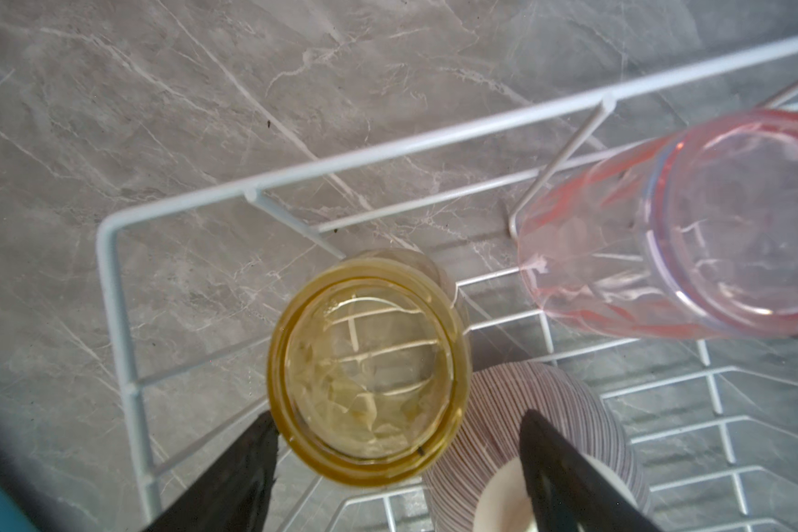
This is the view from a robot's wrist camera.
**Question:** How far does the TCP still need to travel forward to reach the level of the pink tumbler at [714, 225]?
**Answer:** About 0.8 inches, forward only.

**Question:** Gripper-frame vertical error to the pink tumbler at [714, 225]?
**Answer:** Shift 2.1 inches up.

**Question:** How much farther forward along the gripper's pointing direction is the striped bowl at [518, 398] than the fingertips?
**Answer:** I'd say 1.6 inches.

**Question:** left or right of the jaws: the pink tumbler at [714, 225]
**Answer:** Pretty sure it's right.

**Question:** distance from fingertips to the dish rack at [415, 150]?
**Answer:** approx 3.2 inches

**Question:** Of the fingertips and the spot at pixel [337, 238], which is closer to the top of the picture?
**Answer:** The spot at pixel [337, 238] is closer to the top edge than the fingertips.

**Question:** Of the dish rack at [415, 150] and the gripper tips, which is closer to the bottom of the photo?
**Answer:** The gripper tips are closer to the bottom edge than the dish rack at [415, 150].

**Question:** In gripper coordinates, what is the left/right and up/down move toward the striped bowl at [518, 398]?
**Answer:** Go 2.3 inches right and 1.5 inches down.

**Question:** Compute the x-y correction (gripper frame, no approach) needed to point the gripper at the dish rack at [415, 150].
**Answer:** It's 0.2 inches right and 2.8 inches up.

